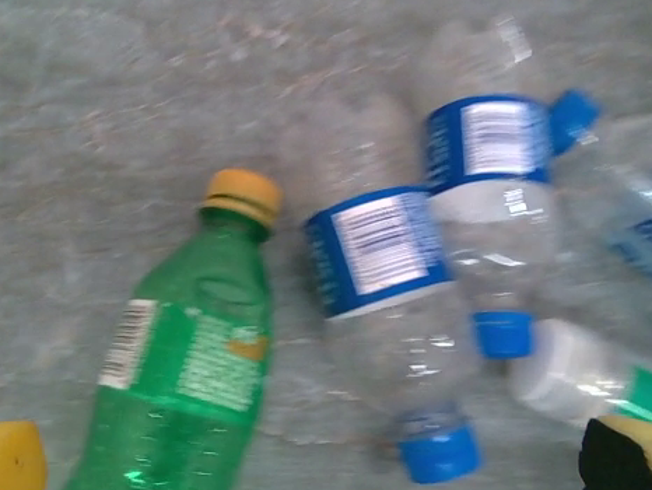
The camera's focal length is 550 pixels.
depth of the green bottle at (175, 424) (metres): 0.176
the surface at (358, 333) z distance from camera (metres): 0.210
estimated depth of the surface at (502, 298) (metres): 0.239
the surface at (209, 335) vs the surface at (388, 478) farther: surface at (388, 478)
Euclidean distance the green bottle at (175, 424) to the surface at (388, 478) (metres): 0.107
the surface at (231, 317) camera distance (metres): 0.190
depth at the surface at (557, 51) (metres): 0.338
